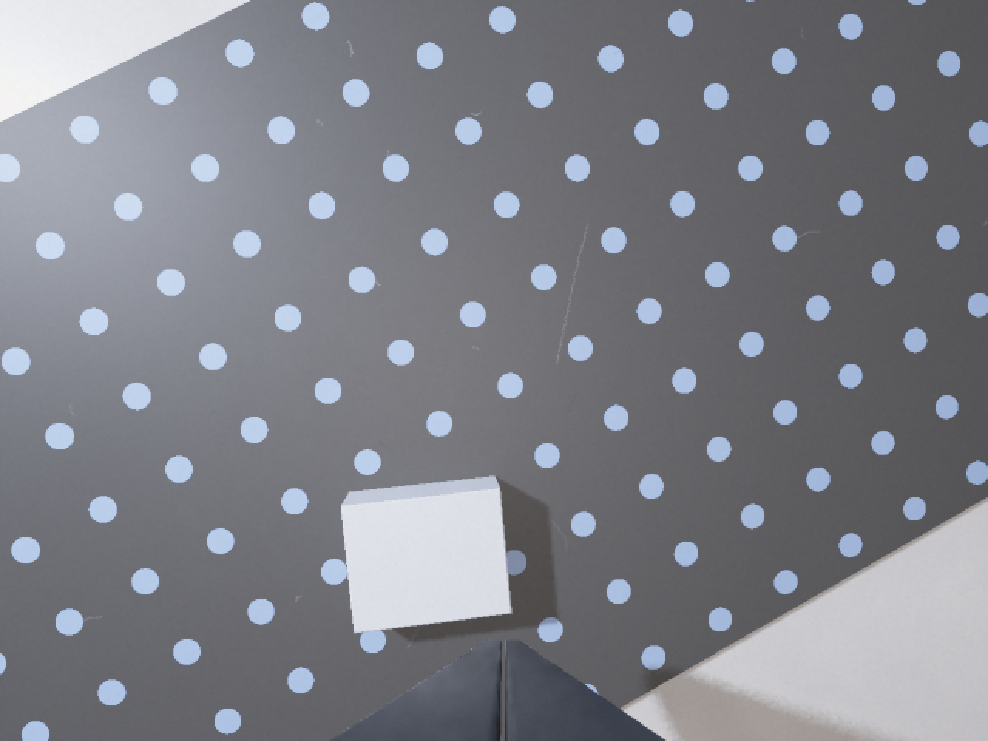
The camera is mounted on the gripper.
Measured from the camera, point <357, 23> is 7.6 inches away.
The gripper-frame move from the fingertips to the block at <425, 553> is 0.9 inches to the left, 0.3 inches up and 1.3 inches forward.
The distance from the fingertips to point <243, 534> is 3.5 inches.
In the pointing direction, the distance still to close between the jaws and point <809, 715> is 2.5 inches.
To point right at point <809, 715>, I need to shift 3.9 inches to the right and 2.2 inches down.
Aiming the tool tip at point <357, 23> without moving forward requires 1.7 inches to the left and 6.2 inches up.
